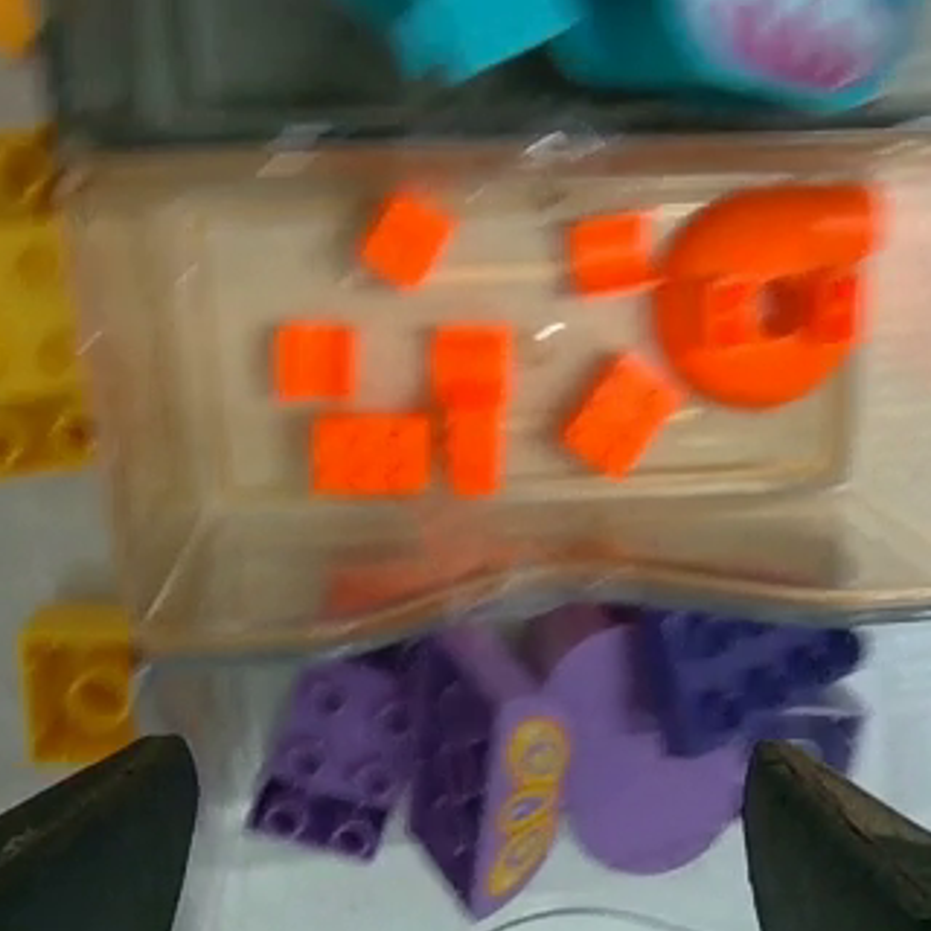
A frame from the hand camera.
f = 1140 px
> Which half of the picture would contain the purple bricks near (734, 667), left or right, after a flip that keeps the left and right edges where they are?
right
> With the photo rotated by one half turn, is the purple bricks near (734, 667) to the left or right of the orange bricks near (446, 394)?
left
